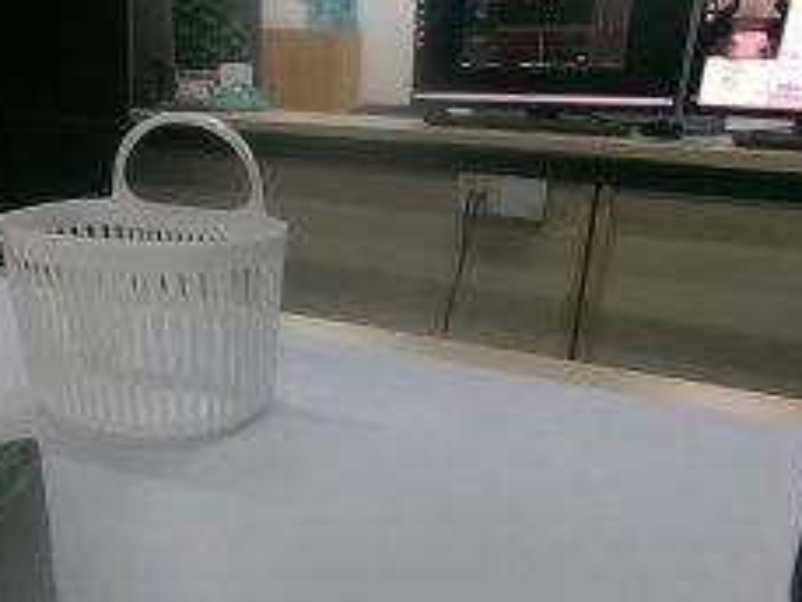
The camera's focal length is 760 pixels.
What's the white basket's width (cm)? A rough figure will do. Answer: That'd be about 13 cm.
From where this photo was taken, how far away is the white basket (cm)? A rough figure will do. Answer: The camera is 32 cm from the white basket.
